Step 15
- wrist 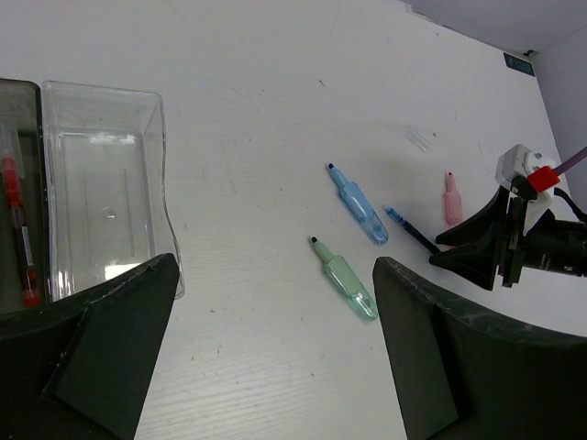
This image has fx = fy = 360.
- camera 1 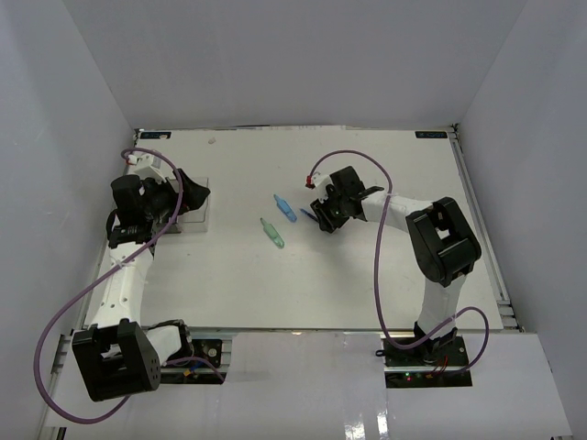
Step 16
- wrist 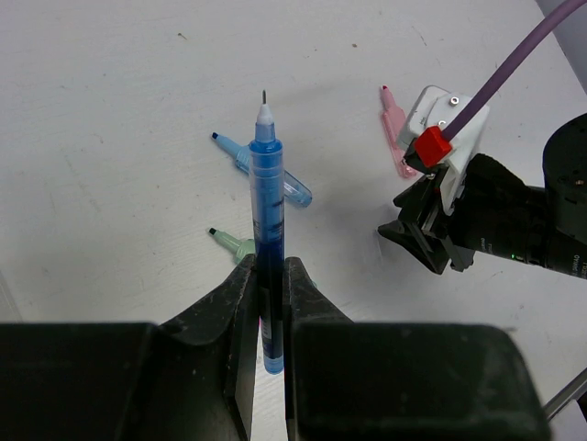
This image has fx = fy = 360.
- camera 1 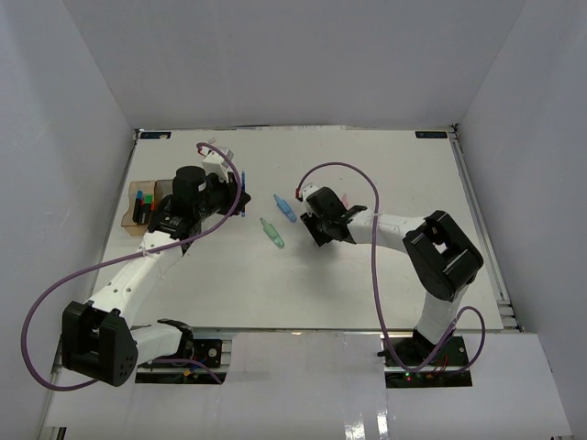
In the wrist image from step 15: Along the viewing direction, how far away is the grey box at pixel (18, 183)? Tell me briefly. Roughly 27.1 cm from the viewpoint.
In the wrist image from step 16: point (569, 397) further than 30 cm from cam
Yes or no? yes
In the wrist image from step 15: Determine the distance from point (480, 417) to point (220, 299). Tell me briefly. Around 28.2 cm, point to point.
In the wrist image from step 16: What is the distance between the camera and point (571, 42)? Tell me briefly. 61.1 cm or so.
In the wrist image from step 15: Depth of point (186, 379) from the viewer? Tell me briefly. Point (186, 379) sits about 30.3 cm away.
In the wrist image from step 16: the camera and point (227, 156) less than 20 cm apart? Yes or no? no
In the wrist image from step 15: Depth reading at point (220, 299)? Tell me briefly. Around 33.3 cm.
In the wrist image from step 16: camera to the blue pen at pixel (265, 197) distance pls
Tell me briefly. About 10.7 cm from the camera.
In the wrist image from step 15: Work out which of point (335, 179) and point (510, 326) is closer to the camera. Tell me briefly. Should be point (510, 326).
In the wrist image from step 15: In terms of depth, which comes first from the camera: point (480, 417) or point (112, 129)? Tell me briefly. Point (480, 417).
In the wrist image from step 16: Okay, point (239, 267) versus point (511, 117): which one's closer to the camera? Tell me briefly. Point (239, 267), it seems.
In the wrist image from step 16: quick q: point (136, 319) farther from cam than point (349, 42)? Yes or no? no
